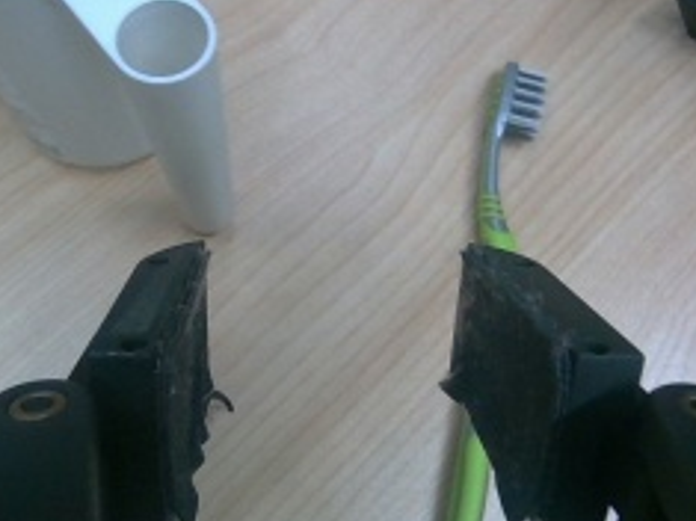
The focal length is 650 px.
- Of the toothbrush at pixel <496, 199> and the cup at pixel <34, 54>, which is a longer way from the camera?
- The toothbrush
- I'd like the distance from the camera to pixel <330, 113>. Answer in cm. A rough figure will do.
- 24 cm
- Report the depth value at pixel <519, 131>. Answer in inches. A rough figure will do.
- 9 in
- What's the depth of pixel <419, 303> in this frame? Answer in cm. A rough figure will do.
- 22 cm
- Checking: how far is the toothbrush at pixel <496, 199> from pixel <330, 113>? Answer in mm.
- 68 mm
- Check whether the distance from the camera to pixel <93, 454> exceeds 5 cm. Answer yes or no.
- Yes
